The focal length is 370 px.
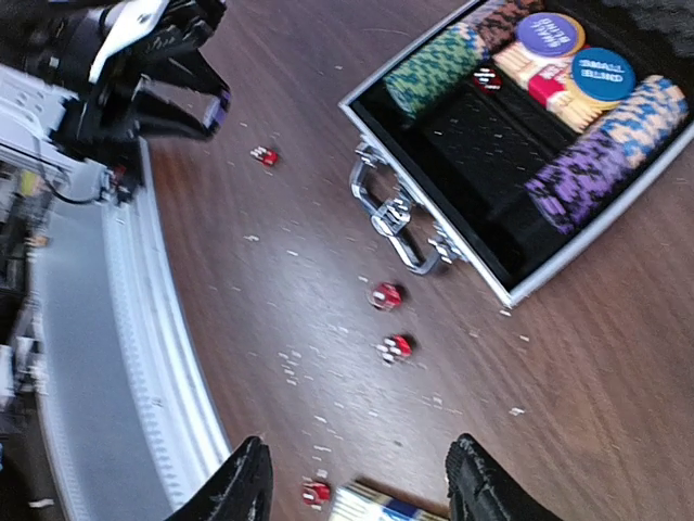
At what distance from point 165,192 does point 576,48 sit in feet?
1.566

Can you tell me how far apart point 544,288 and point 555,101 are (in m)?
0.130

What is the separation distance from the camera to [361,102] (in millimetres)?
280

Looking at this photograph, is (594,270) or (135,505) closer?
(594,270)

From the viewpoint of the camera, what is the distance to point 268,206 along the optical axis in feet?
1.127

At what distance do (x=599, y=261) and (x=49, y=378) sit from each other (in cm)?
89.9

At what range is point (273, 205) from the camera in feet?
1.120

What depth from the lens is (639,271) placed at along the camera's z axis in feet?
0.629

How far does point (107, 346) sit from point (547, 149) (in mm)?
574

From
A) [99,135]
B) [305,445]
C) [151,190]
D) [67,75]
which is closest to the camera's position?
[67,75]

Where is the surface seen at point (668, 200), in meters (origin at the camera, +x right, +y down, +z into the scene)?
(0.219, -0.040, 0.187)

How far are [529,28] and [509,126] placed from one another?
82 mm

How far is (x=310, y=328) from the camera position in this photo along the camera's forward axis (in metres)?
0.296

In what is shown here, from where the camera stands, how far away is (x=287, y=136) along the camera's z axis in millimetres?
353

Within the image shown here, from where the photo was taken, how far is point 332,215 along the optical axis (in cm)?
30.8

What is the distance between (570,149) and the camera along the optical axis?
194mm

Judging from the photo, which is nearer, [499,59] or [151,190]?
[499,59]

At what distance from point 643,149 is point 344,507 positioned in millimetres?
316

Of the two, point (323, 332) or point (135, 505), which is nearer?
point (323, 332)

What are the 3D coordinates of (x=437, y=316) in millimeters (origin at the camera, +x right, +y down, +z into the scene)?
(60, 41, 251)

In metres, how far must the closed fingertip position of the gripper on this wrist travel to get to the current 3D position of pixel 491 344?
0.166

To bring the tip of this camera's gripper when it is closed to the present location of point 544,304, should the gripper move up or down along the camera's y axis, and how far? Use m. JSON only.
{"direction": "up", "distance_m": 0.024}

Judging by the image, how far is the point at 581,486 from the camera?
178 millimetres

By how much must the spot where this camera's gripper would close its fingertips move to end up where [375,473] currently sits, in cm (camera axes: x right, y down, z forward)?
(1.6, 10.8, 15.3)

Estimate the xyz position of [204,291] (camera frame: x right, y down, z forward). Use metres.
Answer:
(-0.155, 0.035, 0.363)

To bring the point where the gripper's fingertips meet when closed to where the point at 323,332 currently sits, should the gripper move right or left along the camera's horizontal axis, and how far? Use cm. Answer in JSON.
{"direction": "left", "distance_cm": 2.5}

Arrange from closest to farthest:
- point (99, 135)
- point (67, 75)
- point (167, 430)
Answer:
point (67, 75), point (99, 135), point (167, 430)
